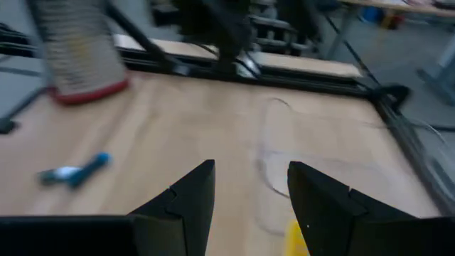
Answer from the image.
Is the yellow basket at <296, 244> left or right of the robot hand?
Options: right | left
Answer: right
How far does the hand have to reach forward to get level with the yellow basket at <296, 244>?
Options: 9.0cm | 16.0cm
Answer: 9.0cm
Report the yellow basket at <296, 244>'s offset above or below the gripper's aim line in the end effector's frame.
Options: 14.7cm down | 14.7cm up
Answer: 14.7cm down
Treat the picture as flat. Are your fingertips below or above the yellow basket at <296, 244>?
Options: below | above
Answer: above
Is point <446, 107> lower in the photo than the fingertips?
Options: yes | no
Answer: no
